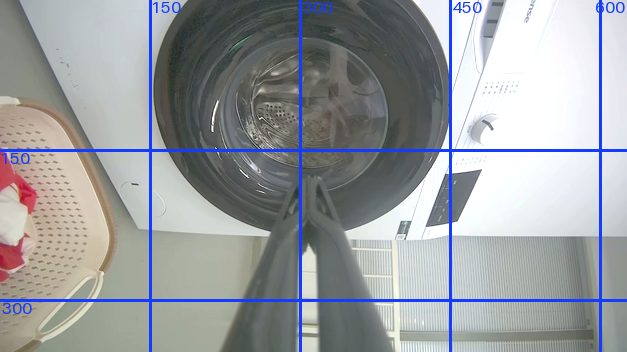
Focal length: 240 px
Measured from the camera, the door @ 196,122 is 425 millimeters away.
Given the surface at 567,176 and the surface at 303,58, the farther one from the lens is the surface at 567,176.
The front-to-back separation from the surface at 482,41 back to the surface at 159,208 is 230 millimeters.
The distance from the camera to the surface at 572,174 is 540 millimeters.
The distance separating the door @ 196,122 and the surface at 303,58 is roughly 220 millimeters.
